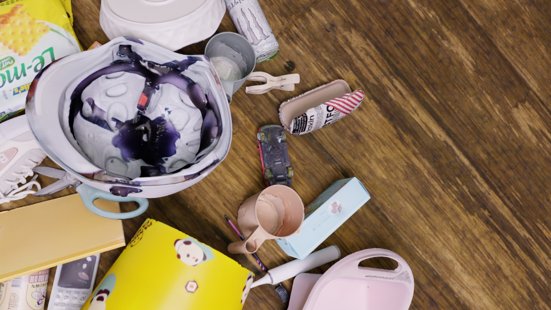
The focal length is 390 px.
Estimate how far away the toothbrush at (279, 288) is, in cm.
69.4
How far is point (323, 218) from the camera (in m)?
0.681
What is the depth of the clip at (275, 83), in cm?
72.9
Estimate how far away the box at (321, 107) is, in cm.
74.7
